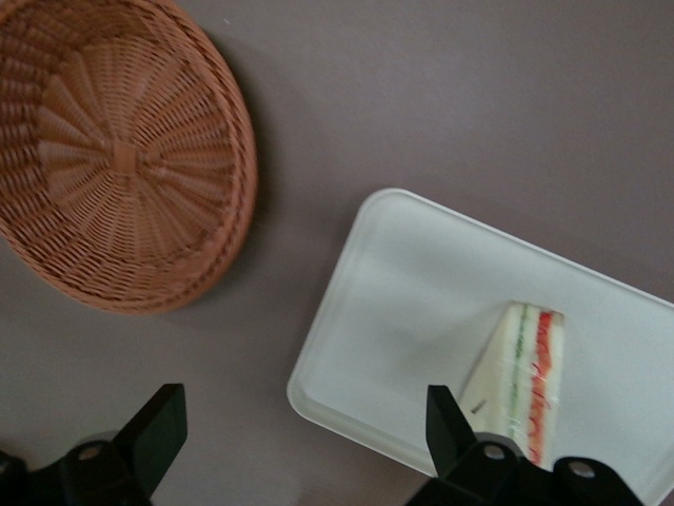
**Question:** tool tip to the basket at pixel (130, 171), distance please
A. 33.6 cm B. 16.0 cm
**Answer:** A. 33.6 cm

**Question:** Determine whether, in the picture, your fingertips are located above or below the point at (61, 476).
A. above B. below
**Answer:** A. above

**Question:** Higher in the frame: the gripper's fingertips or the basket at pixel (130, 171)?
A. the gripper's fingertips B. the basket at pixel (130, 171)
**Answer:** B. the basket at pixel (130, 171)

